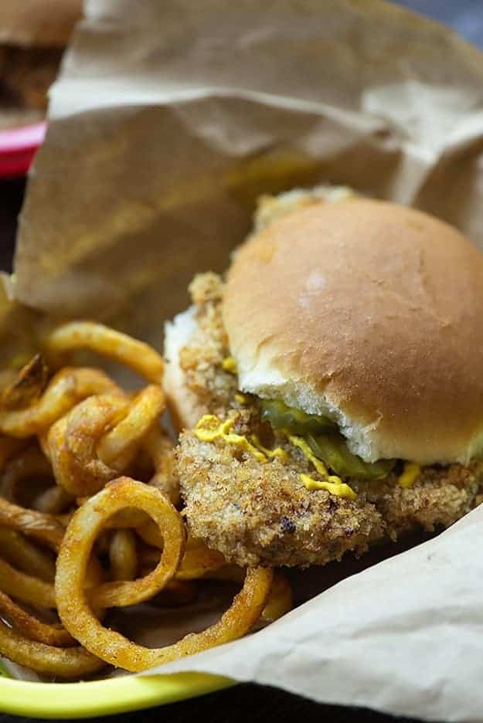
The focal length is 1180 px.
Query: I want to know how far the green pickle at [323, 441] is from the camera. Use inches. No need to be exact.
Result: 16 inches
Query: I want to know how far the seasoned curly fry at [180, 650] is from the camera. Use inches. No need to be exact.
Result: 15 inches
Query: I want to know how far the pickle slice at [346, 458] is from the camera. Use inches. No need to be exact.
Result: 16 inches
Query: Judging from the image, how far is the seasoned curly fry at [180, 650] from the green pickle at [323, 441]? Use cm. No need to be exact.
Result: 9 centimetres
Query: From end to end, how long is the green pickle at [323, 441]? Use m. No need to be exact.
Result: 0.05 metres
